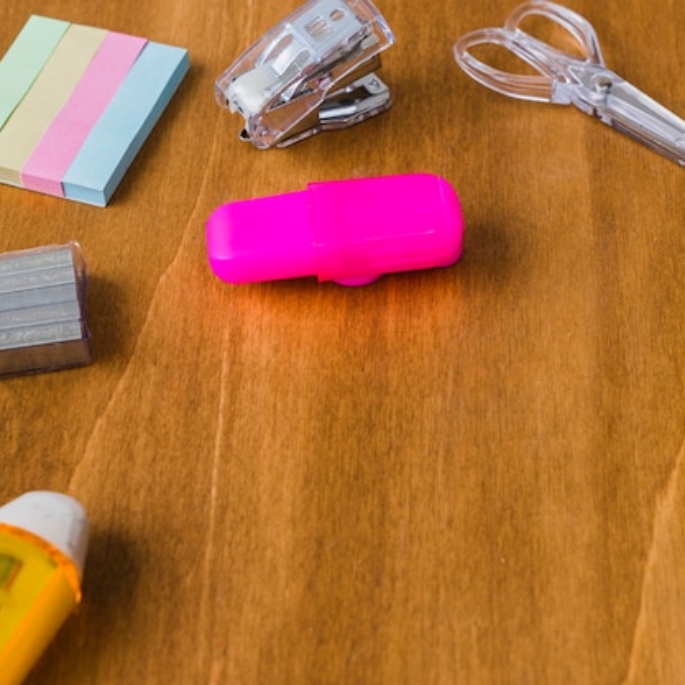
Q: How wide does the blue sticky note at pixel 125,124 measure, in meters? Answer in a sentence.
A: The span of the blue sticky note at pixel 125,124 from edge to edge is 0.013 m.
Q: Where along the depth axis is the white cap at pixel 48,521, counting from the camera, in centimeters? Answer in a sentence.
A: Along the camera's viewing axis, the white cap at pixel 48,521 is 39.1 cm out.
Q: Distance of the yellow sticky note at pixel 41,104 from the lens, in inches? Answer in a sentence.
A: Seen from the camera, the yellow sticky note at pixel 41,104 lies at a depth of 18.1 in.
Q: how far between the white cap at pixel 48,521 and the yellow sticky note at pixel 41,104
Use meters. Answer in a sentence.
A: The estimated distance from the yellow sticky note at pixel 41,104 to the white cap at pixel 48,521 is 0.129 m.
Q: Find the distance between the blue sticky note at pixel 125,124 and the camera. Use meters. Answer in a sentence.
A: From the viewpoint of this photo, the blue sticky note at pixel 125,124 is 0.456 m away.
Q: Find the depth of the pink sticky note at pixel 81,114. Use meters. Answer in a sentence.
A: The pink sticky note at pixel 81,114 lies at roughly 0.458 m from the camera.
